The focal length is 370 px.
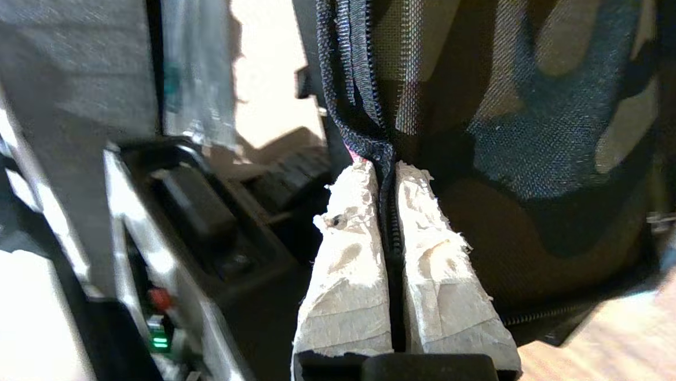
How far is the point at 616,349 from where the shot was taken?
30.6cm

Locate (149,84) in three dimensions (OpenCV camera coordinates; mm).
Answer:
(-354, -198, 716)

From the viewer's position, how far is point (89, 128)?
2.252ft

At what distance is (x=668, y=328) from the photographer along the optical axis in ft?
0.891

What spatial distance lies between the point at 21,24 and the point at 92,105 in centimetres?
14.9

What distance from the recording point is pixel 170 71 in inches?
28.73

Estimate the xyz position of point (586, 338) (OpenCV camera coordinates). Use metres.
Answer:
(0.225, 0.134, 0.325)

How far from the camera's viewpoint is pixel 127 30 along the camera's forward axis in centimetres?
64.6

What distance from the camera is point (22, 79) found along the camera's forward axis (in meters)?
0.594

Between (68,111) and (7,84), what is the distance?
8.3cm

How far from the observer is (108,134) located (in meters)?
0.710

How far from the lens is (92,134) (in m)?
0.694

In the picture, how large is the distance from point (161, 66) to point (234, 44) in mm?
186

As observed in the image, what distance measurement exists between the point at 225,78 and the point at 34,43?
0.907 ft

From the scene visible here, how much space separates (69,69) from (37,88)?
56 millimetres

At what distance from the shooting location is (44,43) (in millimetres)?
589

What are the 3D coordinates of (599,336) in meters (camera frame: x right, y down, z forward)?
(0.229, 0.128, 0.315)
